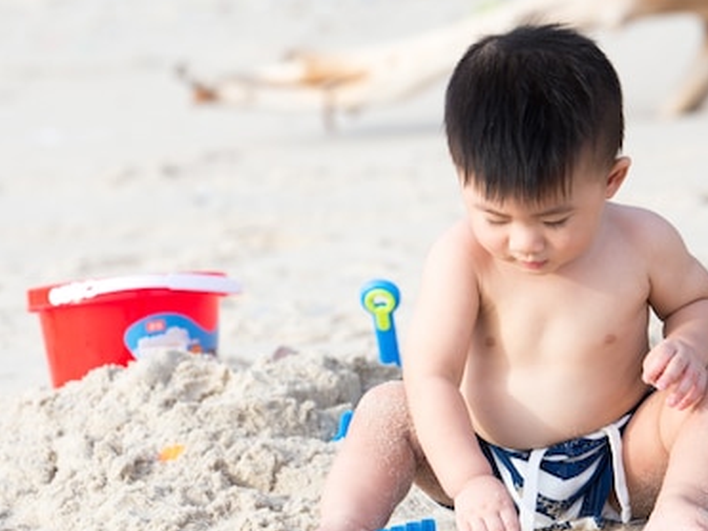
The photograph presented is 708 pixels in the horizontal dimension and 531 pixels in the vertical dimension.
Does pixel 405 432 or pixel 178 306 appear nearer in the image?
pixel 405 432

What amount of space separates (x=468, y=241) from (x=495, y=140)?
1.67ft

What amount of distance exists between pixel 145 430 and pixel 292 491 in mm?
407

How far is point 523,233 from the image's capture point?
5232mm

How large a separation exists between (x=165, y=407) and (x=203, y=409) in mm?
94

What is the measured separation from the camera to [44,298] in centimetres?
704

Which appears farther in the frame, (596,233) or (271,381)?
(271,381)

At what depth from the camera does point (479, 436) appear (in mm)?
5768

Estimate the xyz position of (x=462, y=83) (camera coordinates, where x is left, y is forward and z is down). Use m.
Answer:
(-0.18, 5.21, -0.29)

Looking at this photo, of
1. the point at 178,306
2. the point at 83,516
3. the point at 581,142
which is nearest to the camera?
the point at 581,142

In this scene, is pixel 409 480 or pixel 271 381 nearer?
pixel 409 480

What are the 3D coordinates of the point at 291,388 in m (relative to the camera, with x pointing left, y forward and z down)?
(0.14, 6.94, 0.26)

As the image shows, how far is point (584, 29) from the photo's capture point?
14.5 m

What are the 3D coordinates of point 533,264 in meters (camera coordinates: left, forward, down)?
(-0.30, 5.36, 0.00)

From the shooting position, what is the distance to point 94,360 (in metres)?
7.18

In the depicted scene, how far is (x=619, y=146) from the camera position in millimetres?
5299

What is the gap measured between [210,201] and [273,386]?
6.10 m

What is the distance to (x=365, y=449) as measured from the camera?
569 cm

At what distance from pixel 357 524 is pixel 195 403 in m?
1.27

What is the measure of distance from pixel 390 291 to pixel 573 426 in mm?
1197

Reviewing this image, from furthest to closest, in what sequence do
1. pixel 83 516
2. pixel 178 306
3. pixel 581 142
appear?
pixel 178 306, pixel 83 516, pixel 581 142

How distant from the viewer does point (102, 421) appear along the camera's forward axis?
6645 mm

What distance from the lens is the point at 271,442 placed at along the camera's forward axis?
6.50 m
